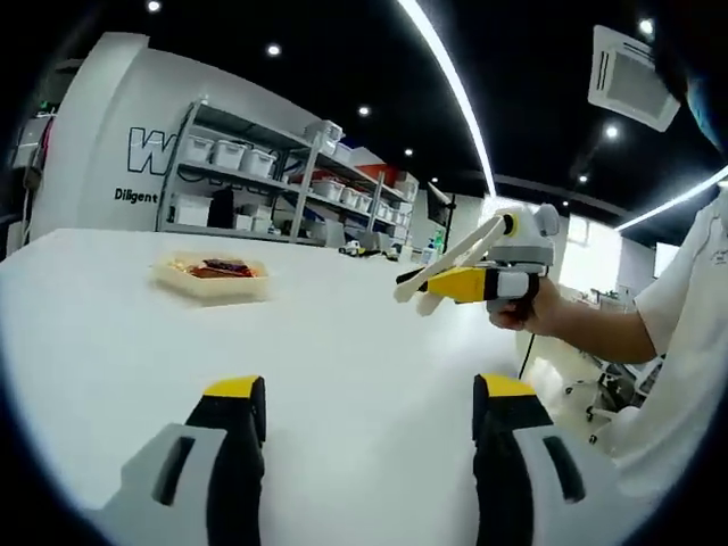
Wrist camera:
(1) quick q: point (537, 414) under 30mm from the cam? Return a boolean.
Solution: False
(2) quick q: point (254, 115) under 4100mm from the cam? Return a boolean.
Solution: True
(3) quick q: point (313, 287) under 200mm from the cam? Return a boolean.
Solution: False
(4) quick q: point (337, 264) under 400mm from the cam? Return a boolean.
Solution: False
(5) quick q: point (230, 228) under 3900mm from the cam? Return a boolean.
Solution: True
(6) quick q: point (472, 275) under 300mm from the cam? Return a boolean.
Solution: True
